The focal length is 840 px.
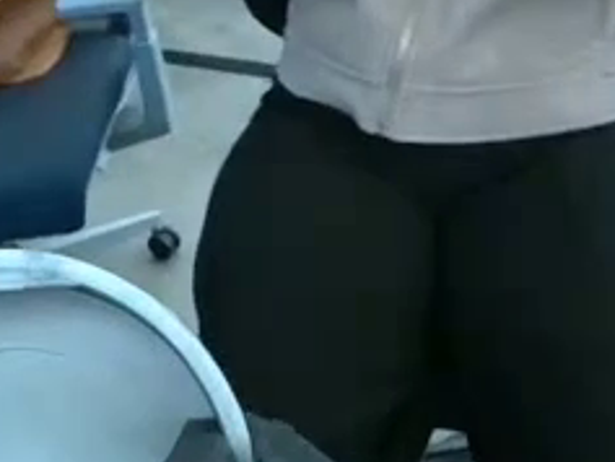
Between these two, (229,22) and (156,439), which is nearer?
(156,439)

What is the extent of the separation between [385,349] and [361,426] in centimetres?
6.5

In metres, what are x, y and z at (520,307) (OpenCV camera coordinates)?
(0.158, 0.060, 0.678)

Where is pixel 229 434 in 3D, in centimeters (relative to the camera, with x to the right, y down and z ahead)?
(-0.9, 2.4, 10.0)

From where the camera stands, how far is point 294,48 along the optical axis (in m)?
0.807

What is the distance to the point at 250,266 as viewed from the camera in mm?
729

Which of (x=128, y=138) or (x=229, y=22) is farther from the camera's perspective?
(x=229, y=22)

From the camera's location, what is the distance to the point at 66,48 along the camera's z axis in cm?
131.3

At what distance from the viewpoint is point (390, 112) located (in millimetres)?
725

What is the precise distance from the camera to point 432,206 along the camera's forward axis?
2.409 ft

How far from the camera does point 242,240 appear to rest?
2.460 ft

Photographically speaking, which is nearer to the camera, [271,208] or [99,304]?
[99,304]

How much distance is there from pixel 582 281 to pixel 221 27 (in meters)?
1.972

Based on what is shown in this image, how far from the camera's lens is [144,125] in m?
1.310

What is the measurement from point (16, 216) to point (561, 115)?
69.6 centimetres

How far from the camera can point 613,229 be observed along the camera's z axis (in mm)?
692

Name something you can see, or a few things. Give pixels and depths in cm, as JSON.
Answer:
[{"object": "person", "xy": [486, 221], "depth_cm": 71.3}]

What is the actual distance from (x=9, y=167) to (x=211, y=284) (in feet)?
1.529
